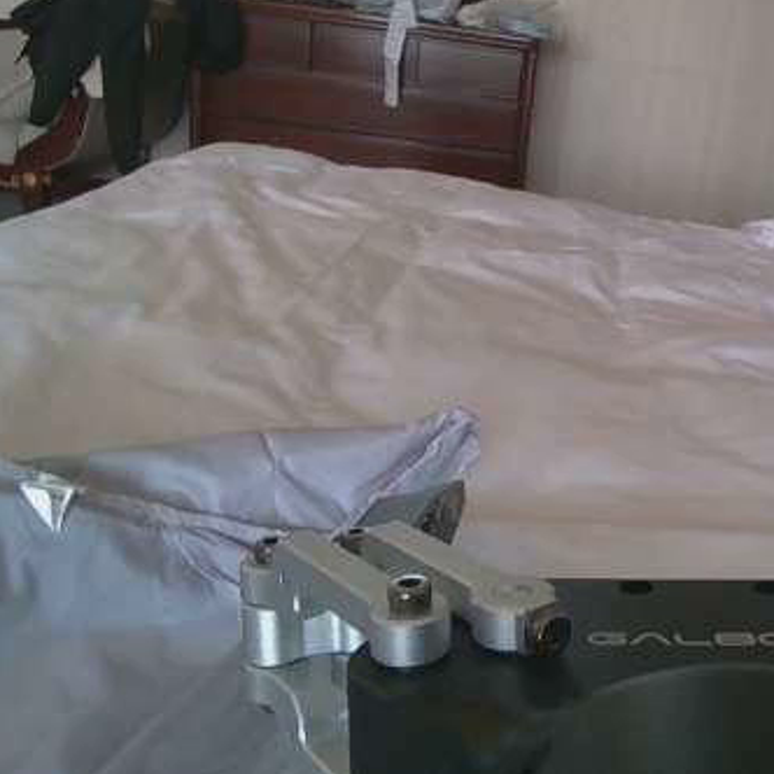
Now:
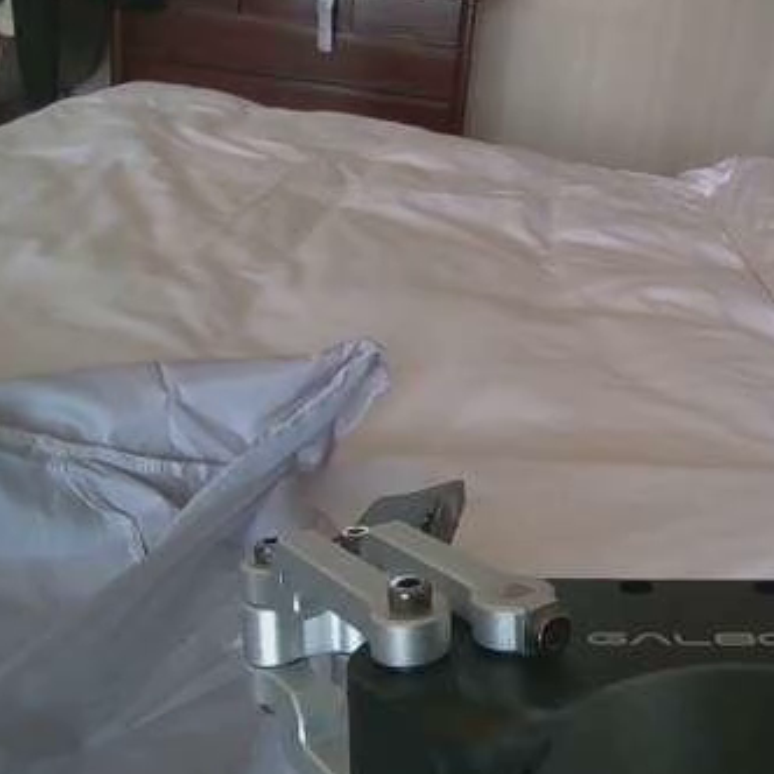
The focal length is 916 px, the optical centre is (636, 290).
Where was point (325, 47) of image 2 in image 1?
[391, 102]
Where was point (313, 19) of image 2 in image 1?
[380, 76]
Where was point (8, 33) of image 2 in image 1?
[96, 95]
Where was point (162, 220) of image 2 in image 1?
[249, 282]
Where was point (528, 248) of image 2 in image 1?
[598, 305]
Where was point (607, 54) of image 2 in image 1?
[664, 104]
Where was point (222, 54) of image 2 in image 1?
[294, 111]
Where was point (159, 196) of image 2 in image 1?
[246, 258]
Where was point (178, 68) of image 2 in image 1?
[252, 125]
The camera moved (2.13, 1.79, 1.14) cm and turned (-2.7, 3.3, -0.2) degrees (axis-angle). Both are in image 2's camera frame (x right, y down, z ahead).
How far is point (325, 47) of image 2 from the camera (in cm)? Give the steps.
Match in image 1: (391, 102)
Lens distortion: small
Without the rotation = (391, 102) rotated by (2.7, -3.3, 0.2) degrees = (331, 52)
Shift in x = 331 − 325 = 6 px, too small to triangulate
Depth by eye ≈ 305.2 cm
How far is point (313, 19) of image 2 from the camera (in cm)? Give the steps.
Match in image 1: (380, 76)
Lens distortion: small
Without the rotation = (380, 76) rotated by (2.7, -3.3, 0.2) degrees = (319, 25)
Shift in x = 319 − 313 = 6 px, too small to triangulate
Depth by eye ≈ 303.8 cm
